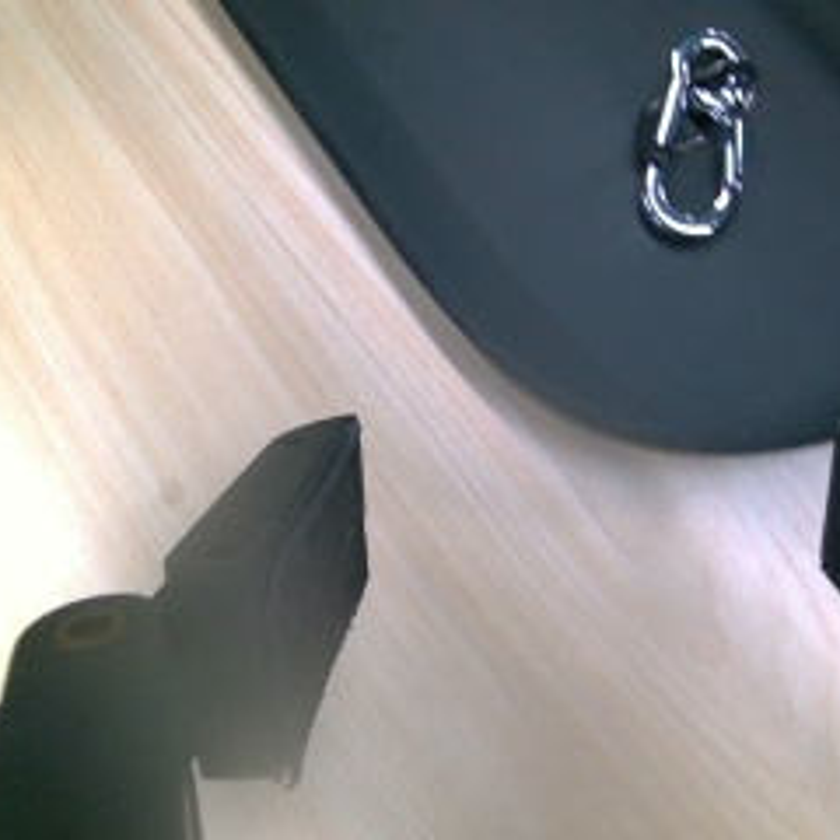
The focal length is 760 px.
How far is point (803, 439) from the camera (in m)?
0.18
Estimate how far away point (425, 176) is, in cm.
19.1
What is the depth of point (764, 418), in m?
0.18
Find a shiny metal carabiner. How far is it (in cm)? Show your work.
Position in the image: (705, 99)
Endpoints: (644, 127), (744, 141)
Apparent size = sqrt((744 - 644)^2 + (141 - 127)^2) = 101 px
Physical size ≈ 2.5 cm
Depth = focal length * physical size / apparent size = 760 * 2.5 / 101 = 18.8 cm
